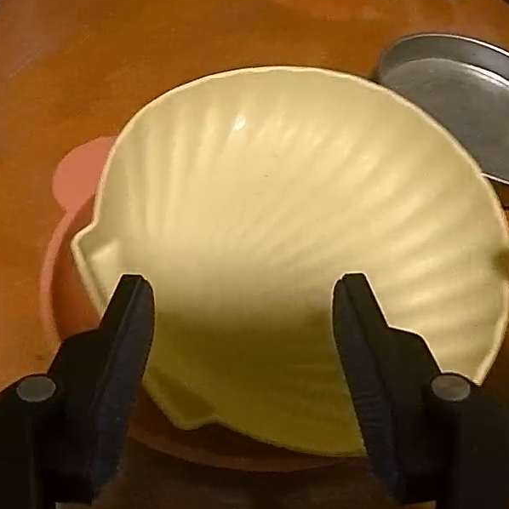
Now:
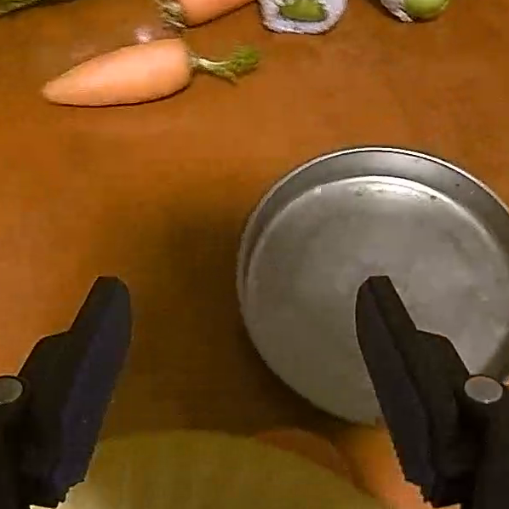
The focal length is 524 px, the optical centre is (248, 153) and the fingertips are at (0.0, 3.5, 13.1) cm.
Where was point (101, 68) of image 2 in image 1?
out of view
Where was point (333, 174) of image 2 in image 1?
[450, 54]
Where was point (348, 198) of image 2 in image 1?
[458, 75]
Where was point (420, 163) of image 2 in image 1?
out of view
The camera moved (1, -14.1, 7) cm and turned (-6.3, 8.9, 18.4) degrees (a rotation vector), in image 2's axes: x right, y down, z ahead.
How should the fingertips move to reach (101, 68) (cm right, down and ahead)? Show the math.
Match in image 1: out of view, so can't triangulate
Depth by eye ≈ 28.4 cm
Right of the camera ≈ -8.2 cm
Down from the camera ≈ -4.8 cm
From the fingertips = (right, down, depth) − fingertips = (-8.2, -4.8, 28.4) − (0.0, 3.5, 13.1) = (-8.2, -8.3, 15.3) cm
If I closed now, would that point be between the fingertips? no
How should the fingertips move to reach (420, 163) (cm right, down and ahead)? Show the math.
Match in image 1: out of view, so can't triangulate
Depth by eye ≈ 25.1 cm
Right of the camera ≈ 8.6 cm
Down from the camera ≈ 0.5 cm
From the fingertips = (right, down, depth) − fingertips = (8.6, 0.5, 25.1) − (0.0, 3.5, 13.1) = (8.6, -3.0, 12.0) cm
If I closed now, would that point be between the fingertips? no
